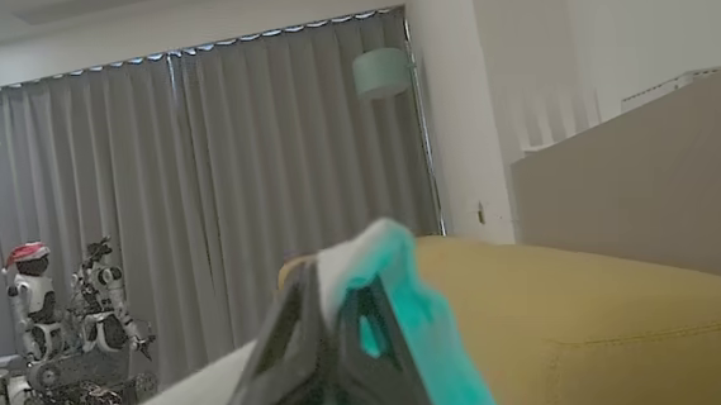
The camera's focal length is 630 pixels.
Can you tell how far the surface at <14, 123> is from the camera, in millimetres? around 3947 millimetres
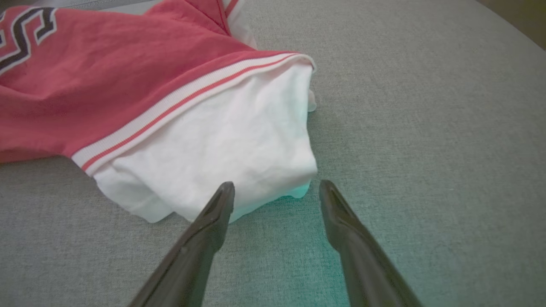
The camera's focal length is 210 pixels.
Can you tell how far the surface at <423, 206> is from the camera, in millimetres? around 131 millimetres
